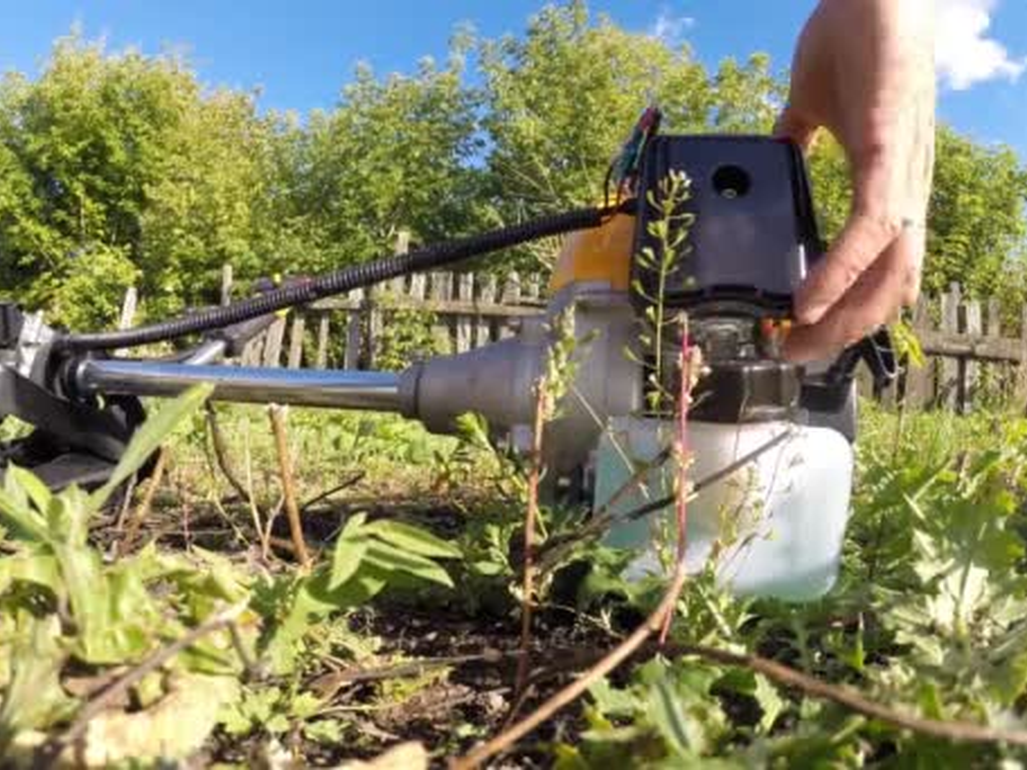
[request] In this image, is the yellow engine housing over 86 cm away from the camera?
(A) No
(B) Yes
[reply] A
[request] Which object lies further away from the lens, the black air filter cover at (733, 224) or the metal drive shaft at (244, 383)?
(A) the metal drive shaft
(B) the black air filter cover
[reply] A
[request] what is distance of point (874, 111) to the camera
(A) 84.9 cm
(B) 56.5 cm
(C) 37.6 cm
(D) 127.5 cm
[reply] B
[request] How far into the scene is point (744, 302), counting from the camera?
(A) 37.1 cm
(B) 59.7 cm
(C) 96.0 cm
(D) 154.6 cm
[reply] B
